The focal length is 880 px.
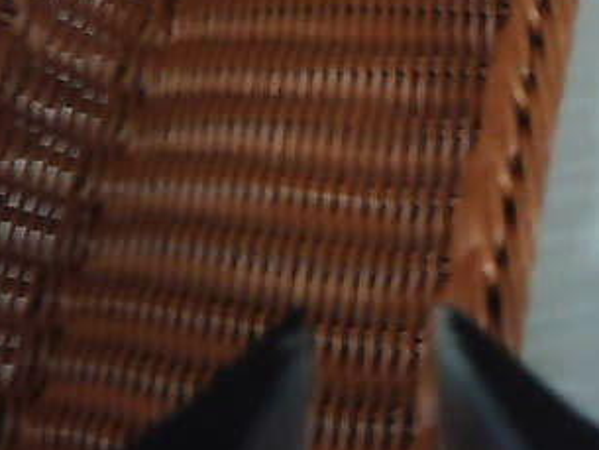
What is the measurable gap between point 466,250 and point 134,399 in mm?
130

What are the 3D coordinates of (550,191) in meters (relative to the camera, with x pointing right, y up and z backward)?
(0.075, 0.010, -0.261)

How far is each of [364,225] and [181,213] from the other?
0.07 m

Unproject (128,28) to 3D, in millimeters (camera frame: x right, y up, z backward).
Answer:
(-62, 72, -324)

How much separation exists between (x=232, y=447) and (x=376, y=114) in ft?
0.65

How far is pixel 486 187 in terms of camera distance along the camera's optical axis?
0.661 ft

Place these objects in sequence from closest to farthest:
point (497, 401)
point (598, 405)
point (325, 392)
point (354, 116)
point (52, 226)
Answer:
point (497, 401), point (598, 405), point (325, 392), point (354, 116), point (52, 226)

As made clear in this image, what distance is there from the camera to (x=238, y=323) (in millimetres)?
276

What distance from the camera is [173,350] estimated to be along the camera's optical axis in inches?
11.13

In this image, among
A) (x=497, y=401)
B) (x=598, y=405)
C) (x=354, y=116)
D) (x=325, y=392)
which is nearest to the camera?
(x=497, y=401)

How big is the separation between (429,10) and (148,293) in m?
0.13

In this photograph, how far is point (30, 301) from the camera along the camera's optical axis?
29.9cm

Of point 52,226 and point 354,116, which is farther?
point 52,226

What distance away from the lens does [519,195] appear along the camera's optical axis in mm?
201

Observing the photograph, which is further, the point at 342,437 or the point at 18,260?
the point at 18,260

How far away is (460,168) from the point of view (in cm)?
26.3

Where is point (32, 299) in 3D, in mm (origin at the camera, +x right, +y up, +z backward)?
(-86, -24, -299)

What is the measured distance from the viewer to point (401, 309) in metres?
0.26

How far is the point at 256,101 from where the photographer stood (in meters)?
0.30

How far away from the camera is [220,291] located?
0.924 ft

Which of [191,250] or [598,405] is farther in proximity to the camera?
[191,250]

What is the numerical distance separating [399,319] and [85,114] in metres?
0.13
